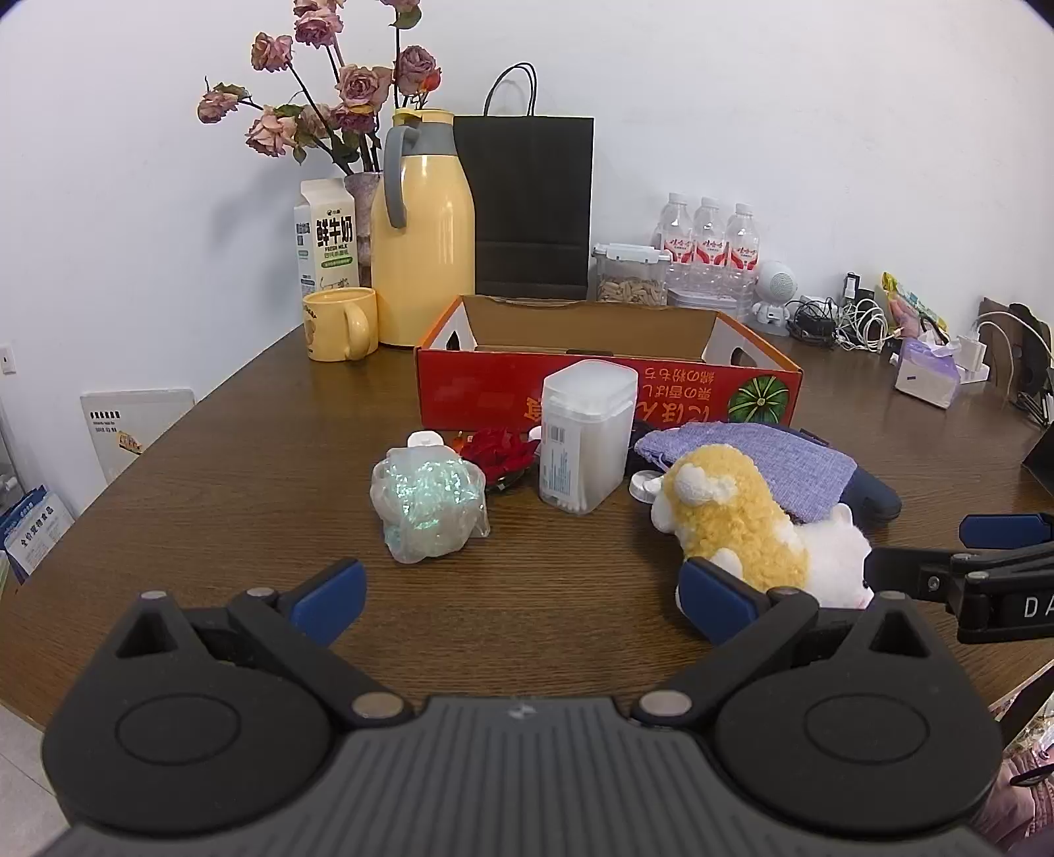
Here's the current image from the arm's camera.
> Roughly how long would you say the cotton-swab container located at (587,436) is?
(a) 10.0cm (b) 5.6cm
a
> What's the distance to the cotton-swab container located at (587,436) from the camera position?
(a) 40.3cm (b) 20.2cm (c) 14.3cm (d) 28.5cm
d
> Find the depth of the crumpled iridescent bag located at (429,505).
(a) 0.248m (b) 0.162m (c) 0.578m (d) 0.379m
a
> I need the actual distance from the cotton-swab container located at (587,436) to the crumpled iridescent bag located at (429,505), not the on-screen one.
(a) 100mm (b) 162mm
a
